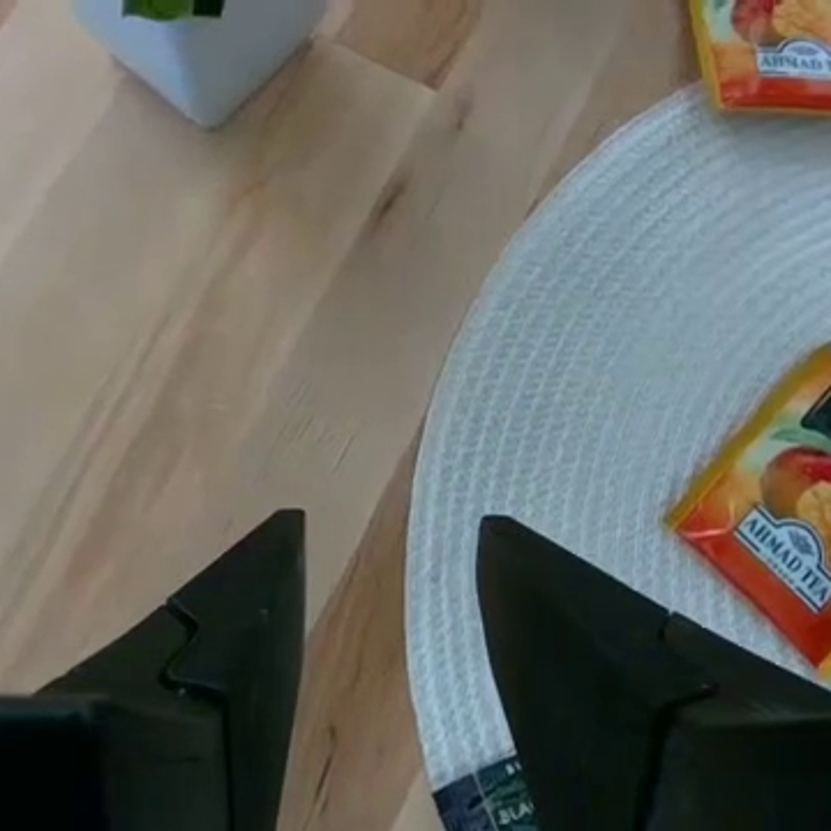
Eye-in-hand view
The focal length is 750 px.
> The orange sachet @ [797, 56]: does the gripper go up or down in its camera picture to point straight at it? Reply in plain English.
Up.
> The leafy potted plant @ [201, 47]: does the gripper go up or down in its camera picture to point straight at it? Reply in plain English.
Up.
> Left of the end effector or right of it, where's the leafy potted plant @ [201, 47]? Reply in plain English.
Left, judging by the image.
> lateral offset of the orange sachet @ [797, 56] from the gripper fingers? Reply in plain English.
Around 13.7 cm right.
